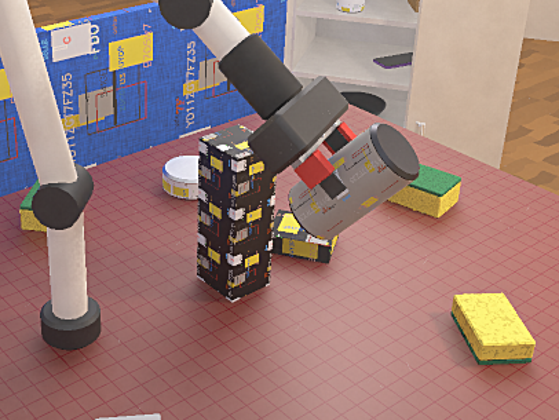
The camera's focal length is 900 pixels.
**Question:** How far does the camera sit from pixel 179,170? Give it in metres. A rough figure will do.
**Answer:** 1.3

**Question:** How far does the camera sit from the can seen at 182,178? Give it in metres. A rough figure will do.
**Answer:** 1.3

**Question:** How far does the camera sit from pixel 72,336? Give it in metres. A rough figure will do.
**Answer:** 1.0

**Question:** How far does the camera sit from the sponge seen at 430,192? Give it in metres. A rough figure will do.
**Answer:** 1.3

